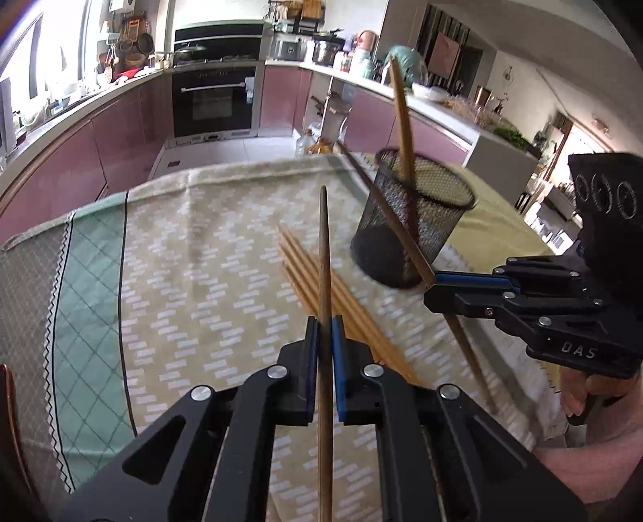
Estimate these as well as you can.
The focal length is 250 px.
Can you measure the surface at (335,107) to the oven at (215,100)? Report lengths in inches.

roughly 44.5 inches

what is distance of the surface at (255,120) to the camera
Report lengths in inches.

roughly 79.6 inches

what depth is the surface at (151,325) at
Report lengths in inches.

roughly 5.8 inches

